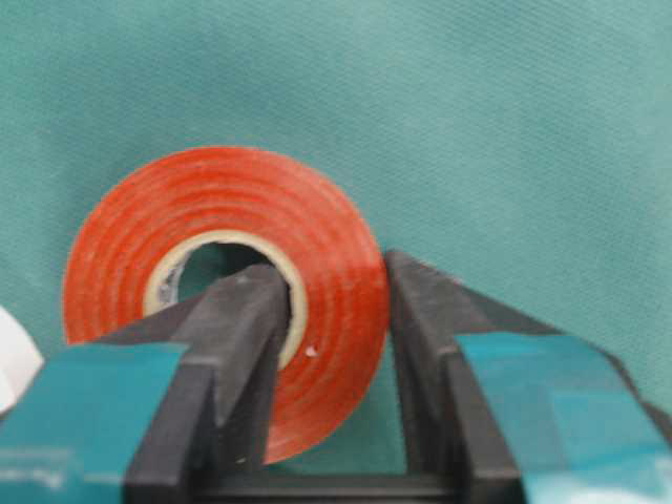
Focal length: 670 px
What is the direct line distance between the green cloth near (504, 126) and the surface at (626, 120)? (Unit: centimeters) 3 centimeters
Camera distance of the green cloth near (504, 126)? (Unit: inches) 6 inches
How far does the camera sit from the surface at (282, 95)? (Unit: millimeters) 165 millimeters
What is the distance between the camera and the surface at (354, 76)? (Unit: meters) 0.16 meters
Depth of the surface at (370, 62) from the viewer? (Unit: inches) 6 inches
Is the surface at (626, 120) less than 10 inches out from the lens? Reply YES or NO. YES
